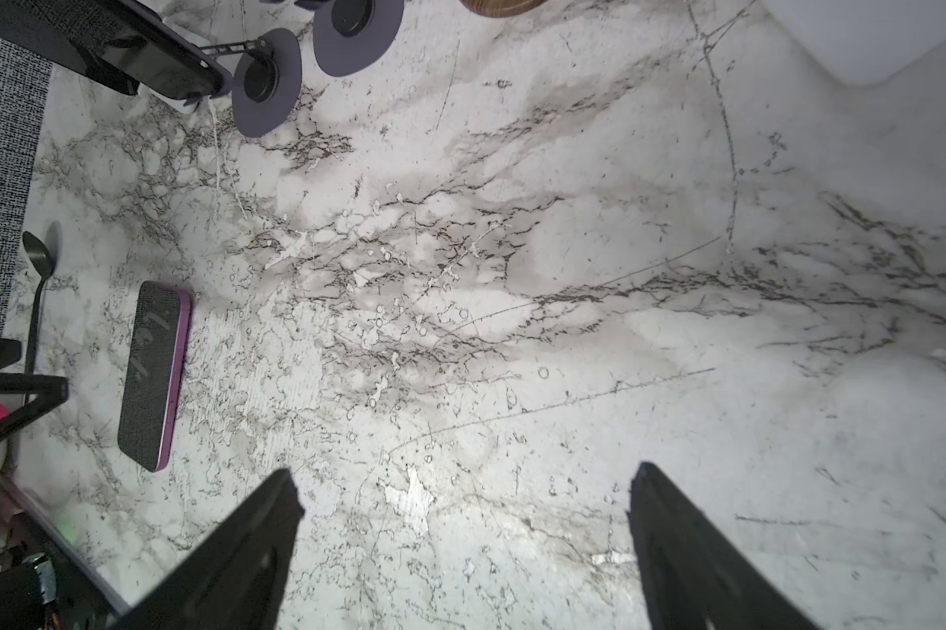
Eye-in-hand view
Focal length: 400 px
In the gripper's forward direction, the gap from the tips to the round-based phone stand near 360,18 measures 26 cm.
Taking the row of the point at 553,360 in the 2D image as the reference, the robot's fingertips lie below it.
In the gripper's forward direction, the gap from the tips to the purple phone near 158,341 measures 22 cm.
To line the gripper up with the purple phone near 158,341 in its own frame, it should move 25 cm left and 12 cm down.
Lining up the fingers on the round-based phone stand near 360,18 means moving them 6 cm left and 11 cm up.
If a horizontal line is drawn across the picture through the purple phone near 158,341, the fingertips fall below it.
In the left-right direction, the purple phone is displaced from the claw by 25 cm left.
